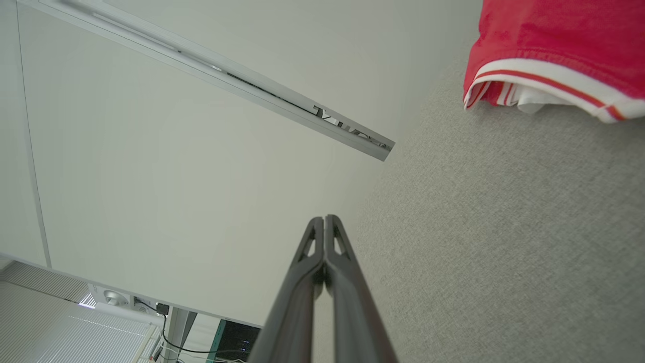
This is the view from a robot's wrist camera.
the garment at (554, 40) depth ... 14.9 cm.
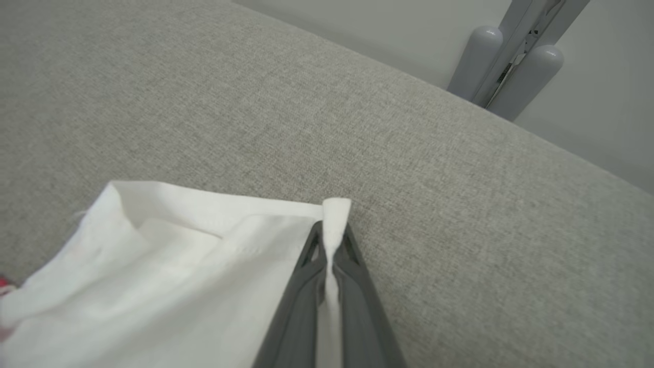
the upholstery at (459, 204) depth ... 11.6 cm.
